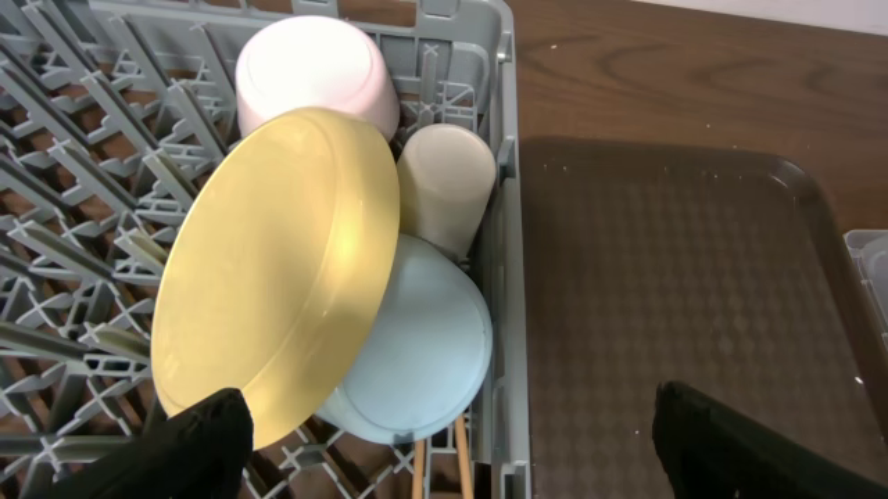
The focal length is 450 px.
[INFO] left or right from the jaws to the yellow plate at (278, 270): left
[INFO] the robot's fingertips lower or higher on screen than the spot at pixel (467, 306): lower
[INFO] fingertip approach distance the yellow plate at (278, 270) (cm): 10.0
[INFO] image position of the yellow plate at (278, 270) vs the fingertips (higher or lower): higher
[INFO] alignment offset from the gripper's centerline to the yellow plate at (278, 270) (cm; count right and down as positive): -7.3, 2.1
